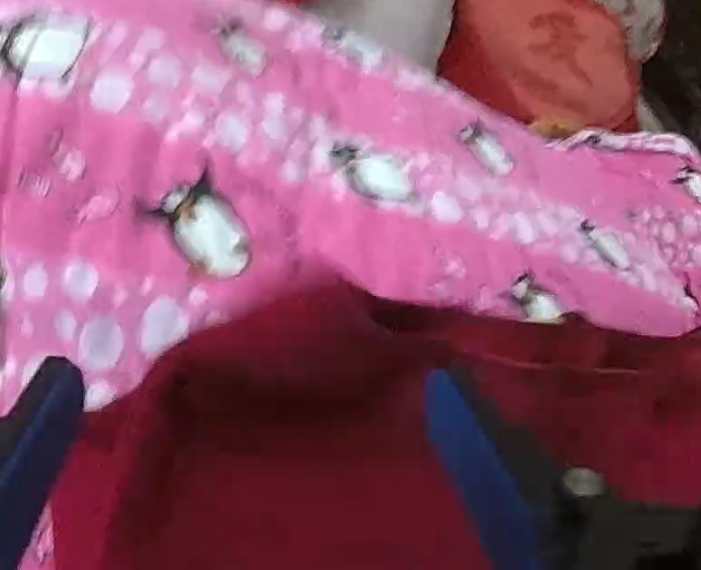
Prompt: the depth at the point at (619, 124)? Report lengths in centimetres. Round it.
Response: 82 cm

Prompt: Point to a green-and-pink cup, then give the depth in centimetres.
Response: No green-and-pink cup in view

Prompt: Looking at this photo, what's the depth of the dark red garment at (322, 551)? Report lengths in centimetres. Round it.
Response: 17 cm

